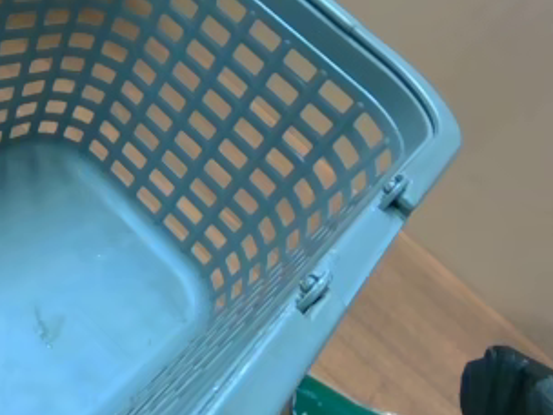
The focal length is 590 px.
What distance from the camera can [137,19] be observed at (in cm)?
44.5

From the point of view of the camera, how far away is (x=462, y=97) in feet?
2.495

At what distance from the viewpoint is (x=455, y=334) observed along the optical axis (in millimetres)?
757

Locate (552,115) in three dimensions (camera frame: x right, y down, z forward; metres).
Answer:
(0.318, -0.109, 0.731)

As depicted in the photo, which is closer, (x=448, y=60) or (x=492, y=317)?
(x=448, y=60)

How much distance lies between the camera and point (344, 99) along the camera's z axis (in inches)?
16.39

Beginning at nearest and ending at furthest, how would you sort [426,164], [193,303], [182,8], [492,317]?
[426,164], [182,8], [193,303], [492,317]

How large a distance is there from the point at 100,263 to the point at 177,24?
20.0 centimetres

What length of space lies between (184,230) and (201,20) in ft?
0.611

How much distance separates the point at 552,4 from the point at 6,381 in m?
0.666

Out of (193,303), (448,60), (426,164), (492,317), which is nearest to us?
(426,164)

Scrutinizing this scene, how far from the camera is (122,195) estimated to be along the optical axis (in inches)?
20.63

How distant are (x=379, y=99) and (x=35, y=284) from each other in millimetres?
280

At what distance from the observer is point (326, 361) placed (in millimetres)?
596

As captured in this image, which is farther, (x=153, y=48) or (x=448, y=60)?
(x=448, y=60)

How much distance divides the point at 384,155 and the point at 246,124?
12.7cm

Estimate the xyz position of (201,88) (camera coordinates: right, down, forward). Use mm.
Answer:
(-59, -92, 448)

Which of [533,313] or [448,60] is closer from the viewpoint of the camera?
[448,60]

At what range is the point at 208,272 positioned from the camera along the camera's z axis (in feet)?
1.655

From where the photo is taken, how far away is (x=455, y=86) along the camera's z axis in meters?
0.759

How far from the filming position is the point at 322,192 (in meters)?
0.413

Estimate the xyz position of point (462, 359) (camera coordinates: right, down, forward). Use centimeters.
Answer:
(21.1, 17.4, 73.1)

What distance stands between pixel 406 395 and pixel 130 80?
1.359 ft
